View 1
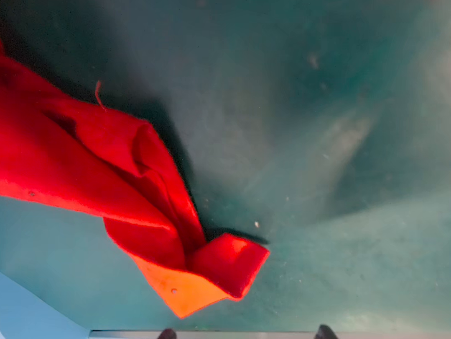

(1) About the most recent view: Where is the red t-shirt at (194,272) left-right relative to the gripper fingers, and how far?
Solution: Left by 2.0cm.
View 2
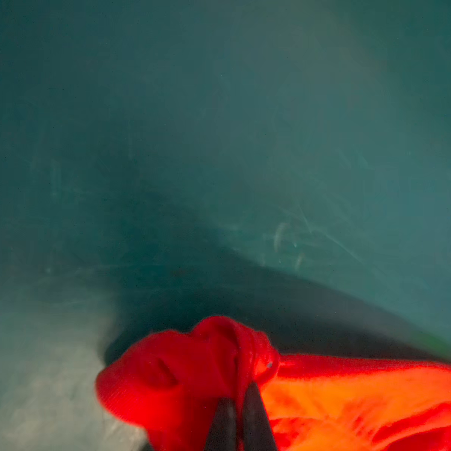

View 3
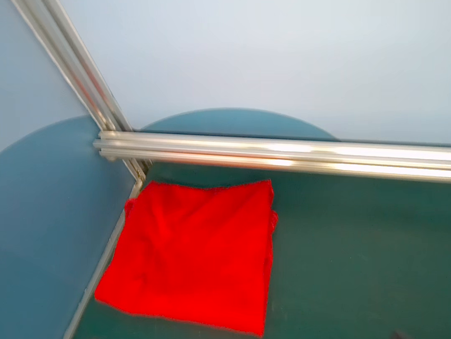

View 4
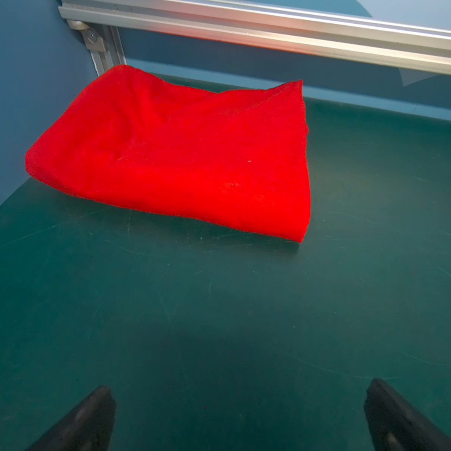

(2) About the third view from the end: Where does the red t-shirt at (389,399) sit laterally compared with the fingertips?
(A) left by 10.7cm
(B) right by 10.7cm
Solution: (B)
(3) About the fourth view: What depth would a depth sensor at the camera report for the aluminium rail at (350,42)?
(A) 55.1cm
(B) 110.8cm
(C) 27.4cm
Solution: (C)
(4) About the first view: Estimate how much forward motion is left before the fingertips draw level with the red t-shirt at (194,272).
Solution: 2.6cm.
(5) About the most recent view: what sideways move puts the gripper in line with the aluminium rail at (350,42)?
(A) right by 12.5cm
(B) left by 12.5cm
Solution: (A)
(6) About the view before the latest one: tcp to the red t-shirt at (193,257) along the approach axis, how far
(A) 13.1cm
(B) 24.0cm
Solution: (B)
